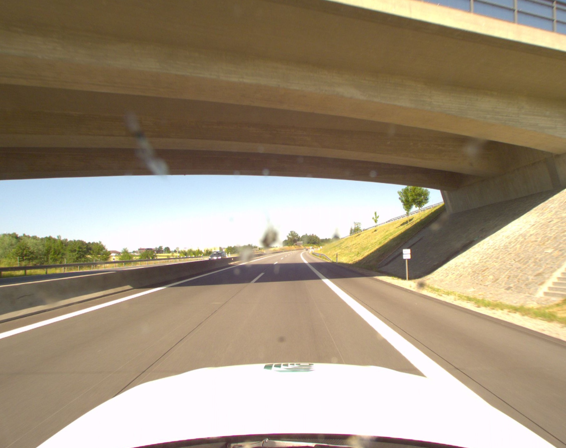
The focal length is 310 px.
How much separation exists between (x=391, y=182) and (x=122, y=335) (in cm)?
2378

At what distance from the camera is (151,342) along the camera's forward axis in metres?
4.97

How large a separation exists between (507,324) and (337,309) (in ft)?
11.4

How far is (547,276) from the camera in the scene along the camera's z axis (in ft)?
34.6

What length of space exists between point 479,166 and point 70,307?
23.1m

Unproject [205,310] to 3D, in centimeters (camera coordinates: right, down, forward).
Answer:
(-195, 217, 756)

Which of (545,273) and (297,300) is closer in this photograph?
(297,300)

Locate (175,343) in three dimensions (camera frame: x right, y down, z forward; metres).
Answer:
(-1.77, 1.93, 4.90)

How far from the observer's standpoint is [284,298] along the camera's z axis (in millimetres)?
9388

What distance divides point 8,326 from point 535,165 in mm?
24917

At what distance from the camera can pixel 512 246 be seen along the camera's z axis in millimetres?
14477

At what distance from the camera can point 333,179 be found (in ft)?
80.6

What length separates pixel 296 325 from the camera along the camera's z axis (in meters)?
5.97

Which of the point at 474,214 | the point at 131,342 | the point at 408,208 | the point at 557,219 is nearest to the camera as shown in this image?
the point at 131,342

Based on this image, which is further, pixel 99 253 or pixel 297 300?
pixel 99 253

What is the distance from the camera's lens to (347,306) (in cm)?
825

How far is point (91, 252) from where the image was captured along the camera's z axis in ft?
247

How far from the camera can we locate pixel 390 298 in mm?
9216

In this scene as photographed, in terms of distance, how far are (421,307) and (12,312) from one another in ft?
32.2

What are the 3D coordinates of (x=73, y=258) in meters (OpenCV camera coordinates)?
(-44.00, 7.28, 64.00)

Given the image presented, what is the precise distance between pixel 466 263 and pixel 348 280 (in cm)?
684

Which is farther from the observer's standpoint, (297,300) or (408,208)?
(408,208)

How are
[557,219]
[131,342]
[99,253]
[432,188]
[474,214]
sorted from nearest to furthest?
[131,342], [557,219], [474,214], [432,188], [99,253]
